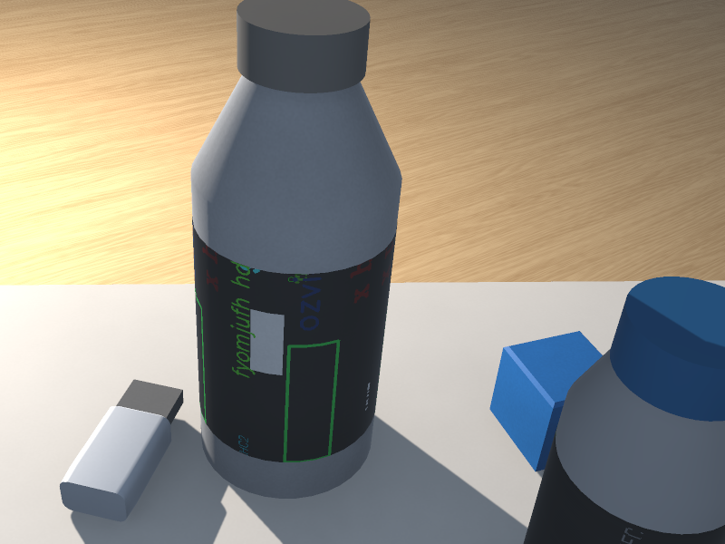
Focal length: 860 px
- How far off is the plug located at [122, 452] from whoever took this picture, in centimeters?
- approx. 24.0 cm
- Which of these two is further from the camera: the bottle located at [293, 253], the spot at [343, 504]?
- the spot at [343, 504]
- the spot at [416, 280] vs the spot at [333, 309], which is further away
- the spot at [416, 280]
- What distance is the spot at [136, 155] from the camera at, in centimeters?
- approx. 108.4 cm
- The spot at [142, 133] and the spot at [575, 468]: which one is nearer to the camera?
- the spot at [575, 468]
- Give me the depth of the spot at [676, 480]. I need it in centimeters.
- approx. 16.8 cm
